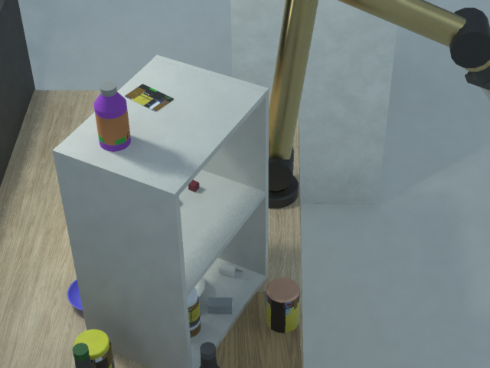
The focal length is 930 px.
[request] From where this photo was taken, how far away is the card at (149, 97)? No need to be exact. Tell me briefly.
[reply] Estimated at 6 feet.
[request] Pixel (228, 247) is how far from the camera? No need to be exact. Answer in a sentence.
[reply] That's 7 feet.
[request] How far is the jar at (97, 347) from me, looking through this camera? No need to be exact. Tell me briefly.
[reply] Roughly 6 feet.
[request] distance camera the can at (282, 305)
No need to be exact. Tell me briefly.
[reply] About 7 feet from the camera.
[request] If I drew a straight line from the card at (149, 97) to the can at (282, 305), how long would it be? No need to be exact. Answer in a sentence.
[reply] I'd say 2 feet.
